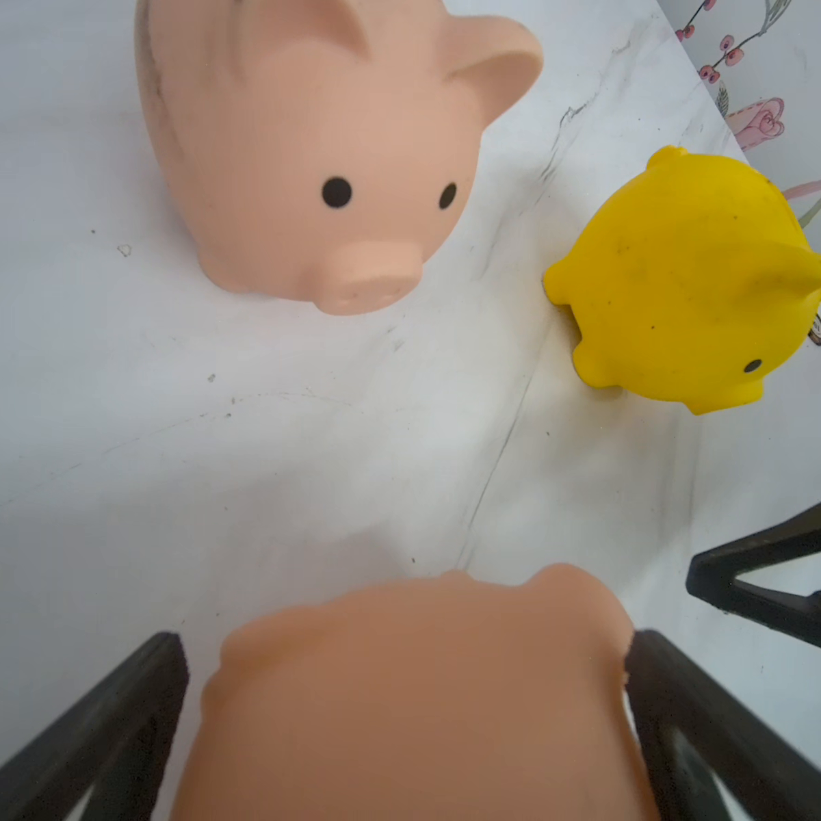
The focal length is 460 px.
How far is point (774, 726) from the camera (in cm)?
24.6
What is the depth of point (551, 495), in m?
0.22
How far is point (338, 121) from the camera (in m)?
0.11
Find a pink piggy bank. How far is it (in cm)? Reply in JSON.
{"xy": [319, 109], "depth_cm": 10.6}
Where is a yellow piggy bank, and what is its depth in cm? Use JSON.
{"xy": [694, 280], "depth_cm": 19.3}
